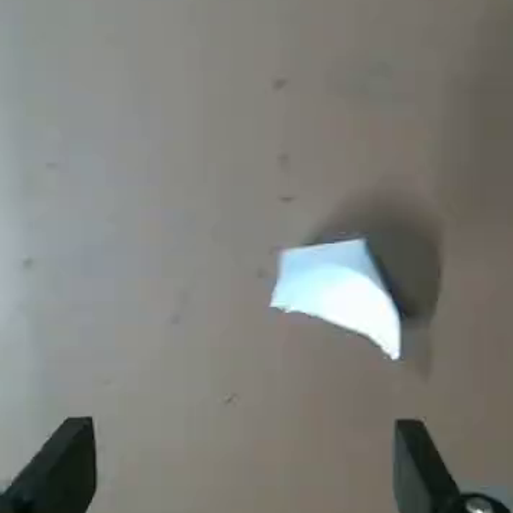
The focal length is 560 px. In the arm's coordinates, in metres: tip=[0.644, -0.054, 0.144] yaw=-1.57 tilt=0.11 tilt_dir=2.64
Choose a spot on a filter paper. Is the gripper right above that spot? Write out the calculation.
Filter paper: pixel (342, 294)
Going straight down, the gripper lands at: (277, 282)
Error right in the picture ~ 0.033 m
Error up in the picture ~ -0.001 m
Picture right, in the arm's axes = (cos(yaw), sin(yaw)) = (cos(-1.57), sin(-1.57)) = (0.001, -1.000)
Picture up, in the arm's axes = (-sin(yaw), cos(yaw)) = (1.000, 0.001)
Move = error right * picture right + error up * picture up = 0.033 * (0.001, -1.000) + (-0.001) * (1.000, 0.001) = (-0.001, -0.033) m
Goal = tip + move = (0.644, -0.054) + (-0.001, -0.033) = (0.643, -0.087) m
Distance to move = sqrt((-0.001)**2 + (-0.033)**2) = 0.033 m
Lined up (within 0.02 m)? 0.033 >= 0.02, so no
